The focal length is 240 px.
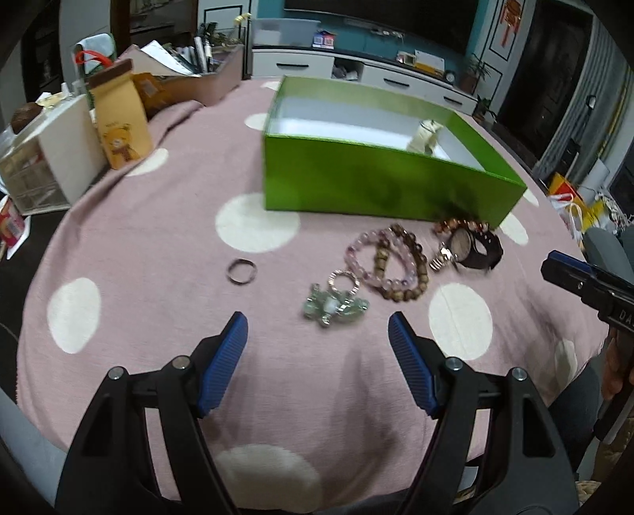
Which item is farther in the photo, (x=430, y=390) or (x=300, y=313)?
(x=300, y=313)

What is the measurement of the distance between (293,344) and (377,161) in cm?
14.3

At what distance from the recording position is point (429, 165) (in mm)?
174

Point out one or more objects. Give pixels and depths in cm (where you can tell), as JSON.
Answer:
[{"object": "small ring", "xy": [242, 271]}, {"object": "green box", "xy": [380, 186], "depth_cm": 19.3}, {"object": "cluttered brown box", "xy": [198, 79], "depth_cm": 30.0}, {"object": "yellow bear carton", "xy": [121, 123]}, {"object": "cream watch", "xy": [424, 137], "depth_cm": 26.3}, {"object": "dark watch", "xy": [472, 248], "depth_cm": 18.1}]

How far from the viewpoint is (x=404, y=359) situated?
9.2 cm

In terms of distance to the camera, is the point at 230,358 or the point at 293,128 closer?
the point at 230,358

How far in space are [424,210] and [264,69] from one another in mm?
1808

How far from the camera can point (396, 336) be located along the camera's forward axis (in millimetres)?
105

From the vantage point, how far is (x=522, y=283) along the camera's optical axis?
20.2cm

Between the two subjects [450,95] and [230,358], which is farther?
[450,95]

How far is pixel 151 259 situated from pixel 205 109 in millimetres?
317

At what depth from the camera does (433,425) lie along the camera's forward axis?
11.8 cm

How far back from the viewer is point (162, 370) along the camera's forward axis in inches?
2.53

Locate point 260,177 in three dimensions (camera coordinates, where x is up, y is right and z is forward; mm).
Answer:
(76, -58, 238)

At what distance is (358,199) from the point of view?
0.204 metres

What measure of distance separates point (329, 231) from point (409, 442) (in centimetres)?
17.4

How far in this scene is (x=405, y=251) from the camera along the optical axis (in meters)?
0.192

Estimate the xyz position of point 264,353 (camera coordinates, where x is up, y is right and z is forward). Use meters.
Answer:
(-0.063, -0.033, 0.139)
